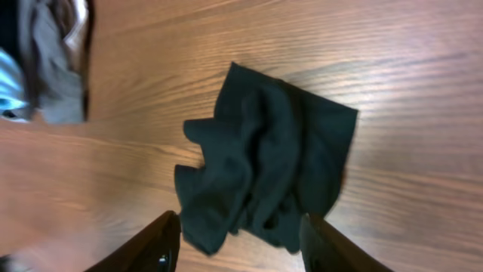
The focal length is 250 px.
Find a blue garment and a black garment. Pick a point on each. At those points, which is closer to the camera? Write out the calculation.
Blue garment: pixel (12, 80), depth: about 41.2 cm
Black garment: pixel (274, 140), depth: about 28.7 cm
Comparison: 28.7 < 41.2
Answer: black garment
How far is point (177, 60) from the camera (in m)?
0.402
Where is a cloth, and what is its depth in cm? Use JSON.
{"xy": [50, 46], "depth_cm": 44.7}
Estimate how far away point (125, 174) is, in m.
0.488
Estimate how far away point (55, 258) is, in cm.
66.0
